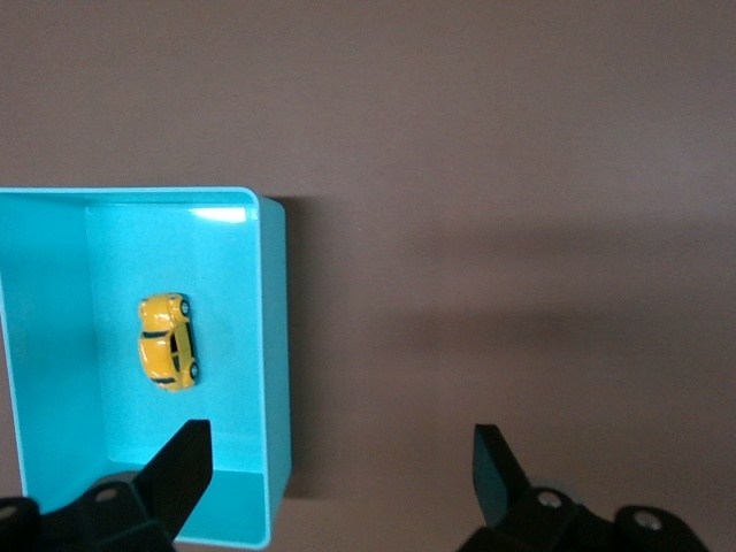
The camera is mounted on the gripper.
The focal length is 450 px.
* **forward distance from the jaw tips along the tool axis to the turquoise bin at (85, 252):** 0.321 m.
* **the yellow beetle car lateral offset from jaws:** 0.199 m to the left.
* **left or right from the gripper to the turquoise bin:** Left.
* **the turquoise bin vertical alignment error from the tool axis, hand camera:** 0.065 m up.
